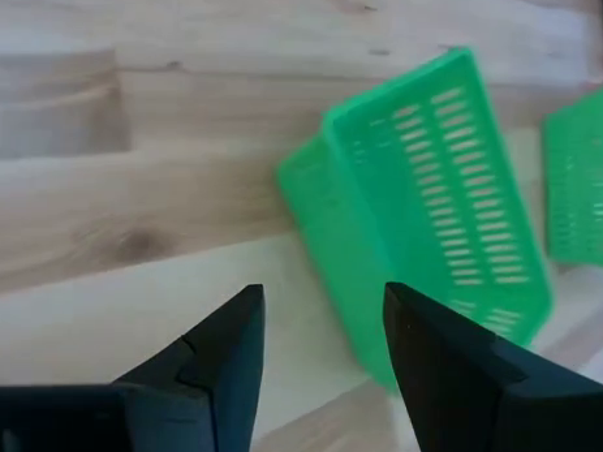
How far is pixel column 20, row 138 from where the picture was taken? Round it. 6 in
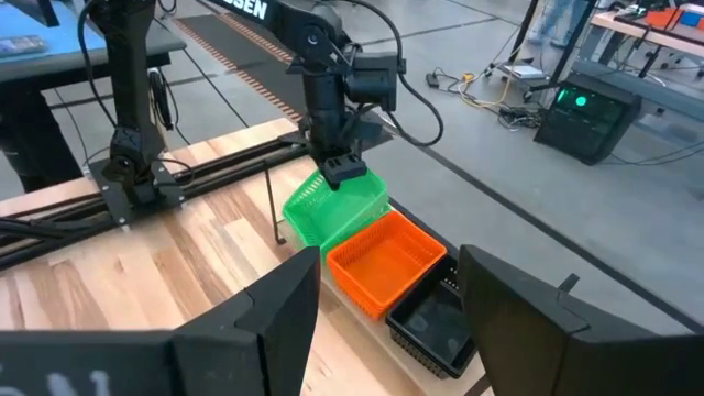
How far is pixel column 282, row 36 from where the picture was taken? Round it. 17 in
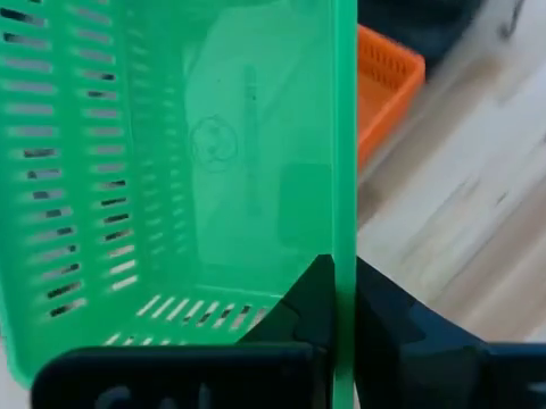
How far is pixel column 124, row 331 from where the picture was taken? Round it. 7 in
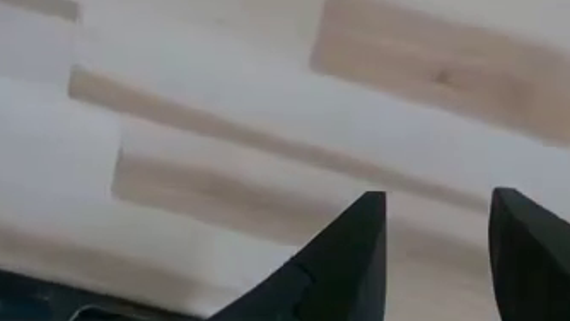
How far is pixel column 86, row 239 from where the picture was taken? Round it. 12 in
